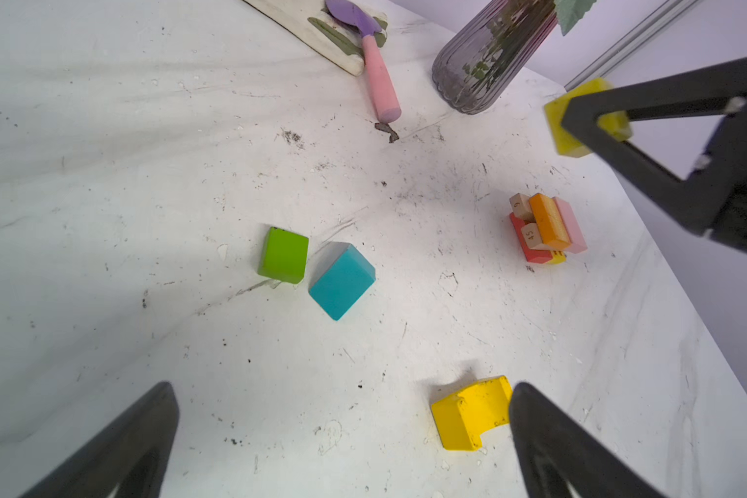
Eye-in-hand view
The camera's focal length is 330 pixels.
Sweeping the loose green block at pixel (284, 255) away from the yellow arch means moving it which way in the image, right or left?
left
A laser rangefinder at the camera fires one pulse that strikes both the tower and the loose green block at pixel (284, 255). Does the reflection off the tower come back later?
yes
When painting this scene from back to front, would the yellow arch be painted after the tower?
yes
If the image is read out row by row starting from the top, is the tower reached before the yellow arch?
yes
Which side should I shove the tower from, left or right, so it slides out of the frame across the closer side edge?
left
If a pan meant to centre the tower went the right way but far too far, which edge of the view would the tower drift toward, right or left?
left
